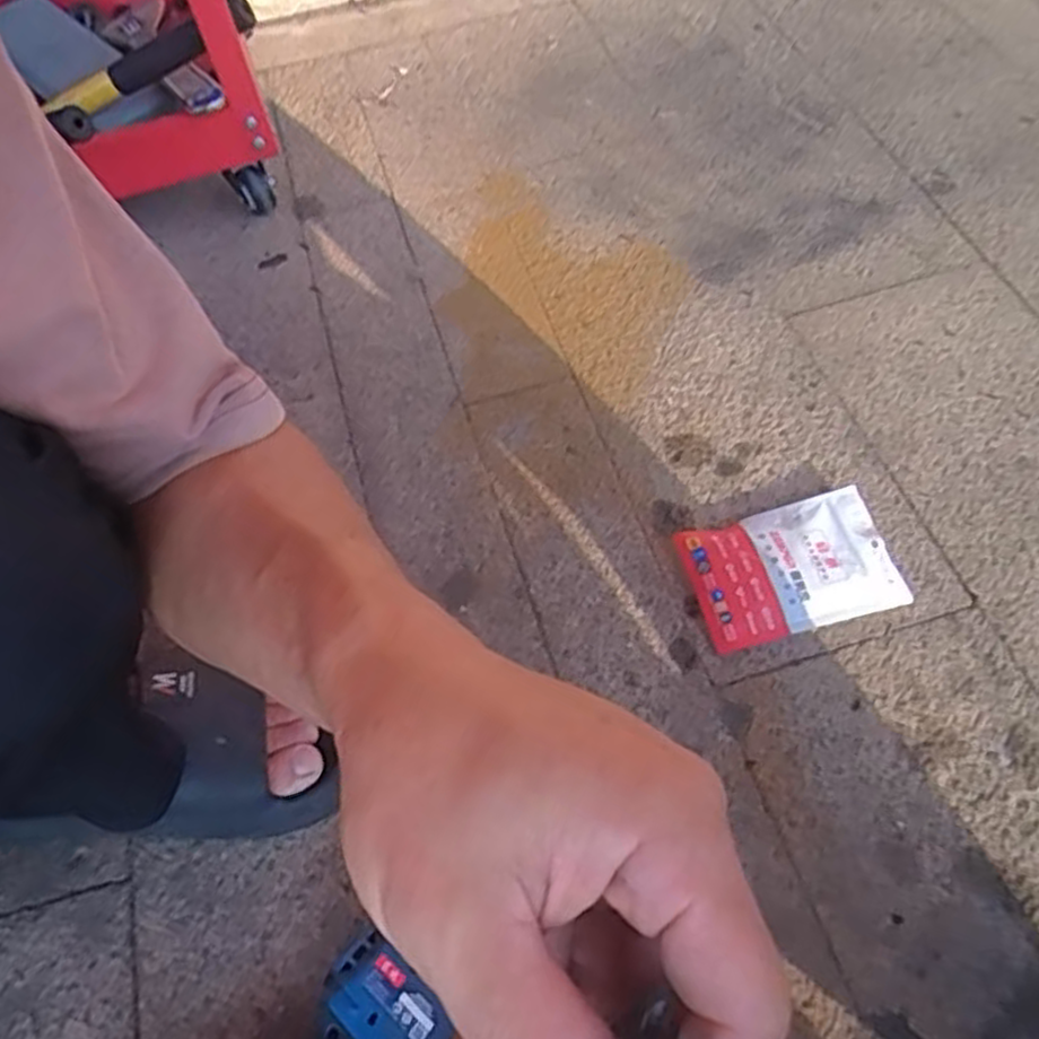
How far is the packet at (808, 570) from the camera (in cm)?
60.7
